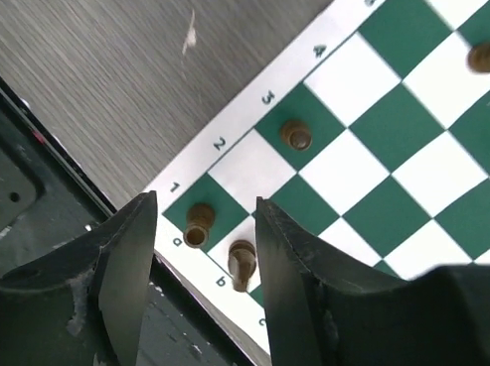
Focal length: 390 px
For a grab at the centre of this view, which way should the robot correct to get the dark brown pawn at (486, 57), right or left?
right
To spot the dark brown pawn near the beginning of an edge-to-edge sweep of the photo, should the sweep begin at the left or right edge?
right
